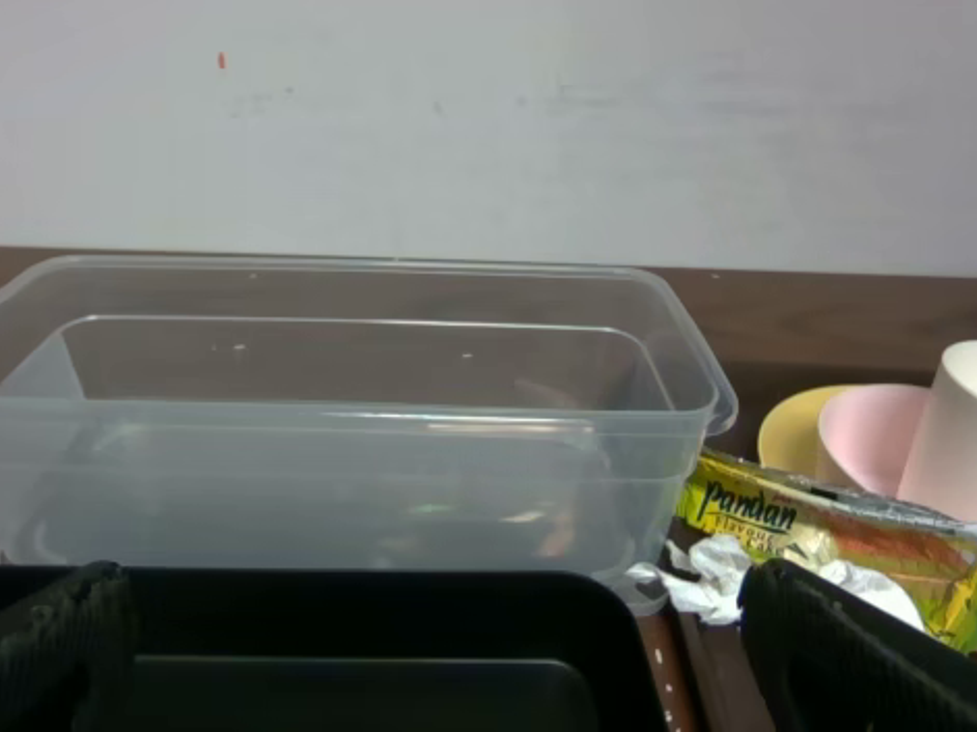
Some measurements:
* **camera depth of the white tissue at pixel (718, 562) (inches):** 10.7
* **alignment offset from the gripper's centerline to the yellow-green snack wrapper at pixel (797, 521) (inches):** right: 5.9, then down: 4.4
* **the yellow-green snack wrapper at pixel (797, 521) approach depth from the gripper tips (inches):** 5.9
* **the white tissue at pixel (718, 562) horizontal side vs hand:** right
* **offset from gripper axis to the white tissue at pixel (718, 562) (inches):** right: 4.5, then down: 4.8
